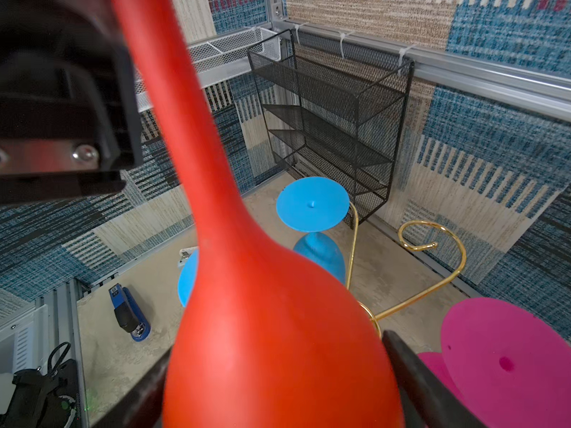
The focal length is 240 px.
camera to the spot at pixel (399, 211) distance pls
approx. 23.9 inches
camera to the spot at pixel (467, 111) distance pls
approx. 15.0 inches
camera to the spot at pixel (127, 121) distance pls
approx. 3.5 inches
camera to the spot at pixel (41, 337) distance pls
approx. 22.6 inches
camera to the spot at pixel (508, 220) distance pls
approx. 16.3 inches
